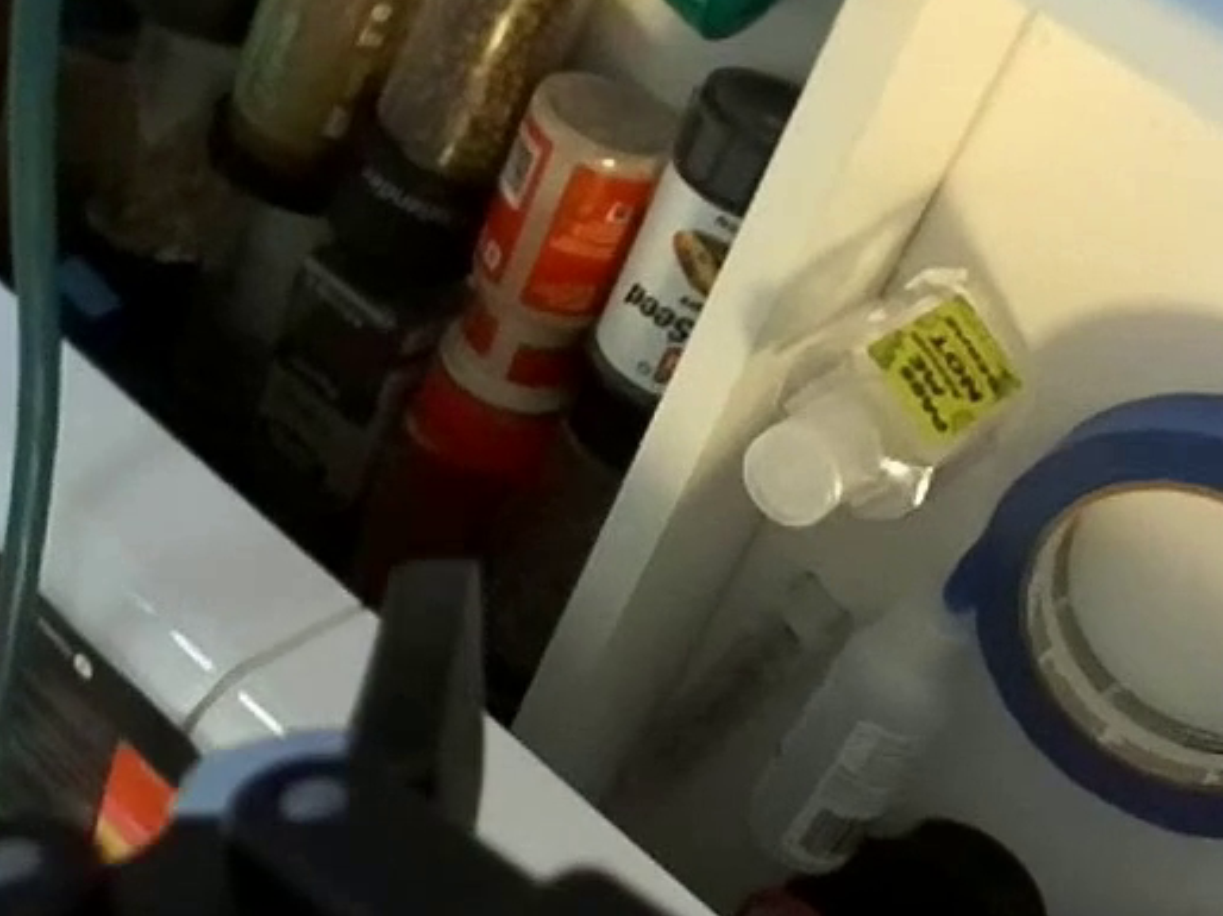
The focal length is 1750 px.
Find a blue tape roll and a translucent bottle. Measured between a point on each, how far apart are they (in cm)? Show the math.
Blue tape roll: pixel (1202, 443), depth: about 39.6 cm
Translucent bottle: pixel (907, 384), depth: about 40.0 cm
Offset across the image: about 6.8 cm
Depth offset = 40.0 - 39.6 = 0.4 cm
Straight-line distance = sqrt(offset across the image^2 + depth offset^2) = sqrt(6.8^2 + 0.4^2) = 6.8 cm
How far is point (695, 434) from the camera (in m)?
0.42
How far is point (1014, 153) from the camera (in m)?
0.43
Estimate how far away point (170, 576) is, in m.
0.41
